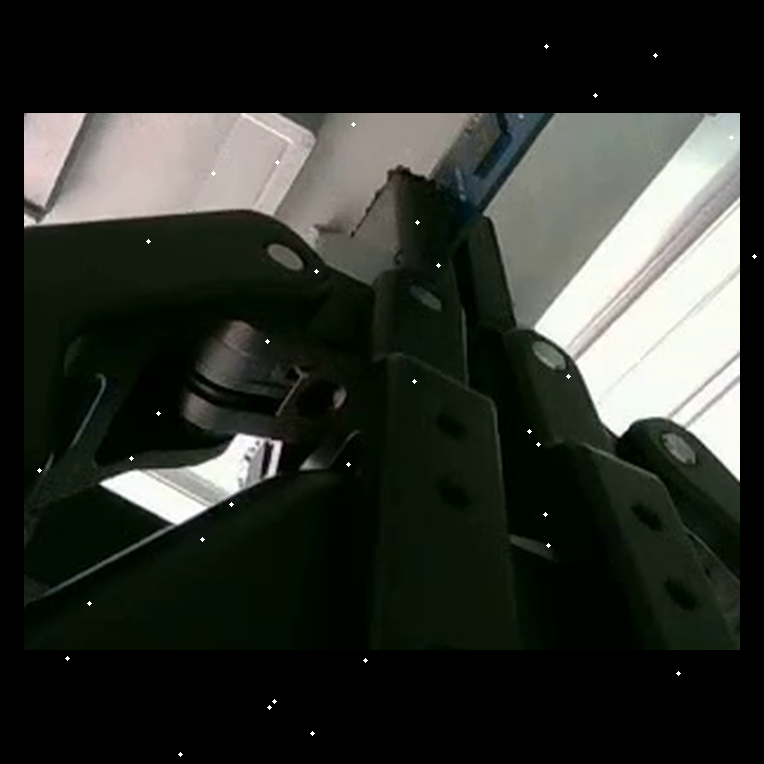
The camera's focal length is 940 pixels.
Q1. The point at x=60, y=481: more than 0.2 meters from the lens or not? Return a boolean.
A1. false

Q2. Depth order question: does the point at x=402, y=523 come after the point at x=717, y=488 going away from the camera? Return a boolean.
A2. false

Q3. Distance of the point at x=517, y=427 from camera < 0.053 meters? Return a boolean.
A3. false

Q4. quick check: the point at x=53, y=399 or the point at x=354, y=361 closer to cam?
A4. It looks like the point at x=53, y=399 is nearer.

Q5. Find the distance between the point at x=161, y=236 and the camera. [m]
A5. The point at x=161, y=236 sits about 0.109 meters away.

